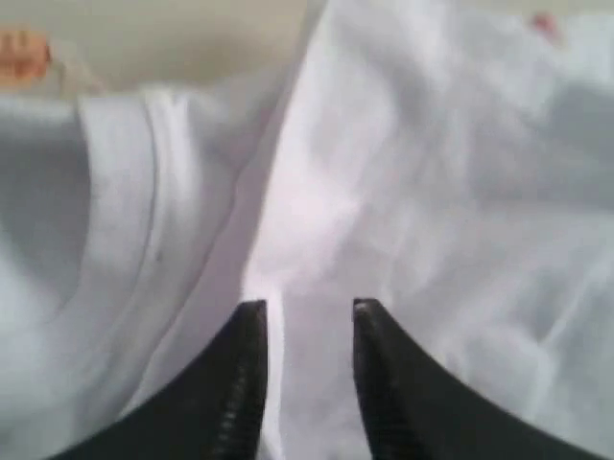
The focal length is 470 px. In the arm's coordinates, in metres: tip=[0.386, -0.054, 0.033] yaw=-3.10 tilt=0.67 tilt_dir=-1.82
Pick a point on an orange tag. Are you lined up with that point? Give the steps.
Orange tag: pixel (24, 48)
Going straight down, the gripper lands at: (276, 337)
Offset right in the picture ≈ -0.101 m
Offset up in the picture ≈ 0.111 m
Picture right, in the arm's axes = (cos(yaw), sin(yaw)) = (cos(-3.10), sin(-3.10)) = (-0.999, -0.042)
Picture up, in the arm's axes = (-sin(yaw), cos(yaw)) = (0.042, -0.999)
Move = offset right × picture right + offset up × picture up = -0.101 × (-0.999, -0.042) + 0.111 × (0.042, -0.999) = (0.106, -0.107) m
Goal = tip + move = (0.386, -0.054) + (0.106, -0.107) = (0.492, -0.161) m
Distance to move = √(0.106² + (-0.107)²) = 0.151 m
Lined up (within 0.02 m)? 0.151 ≥ 0.02, so no
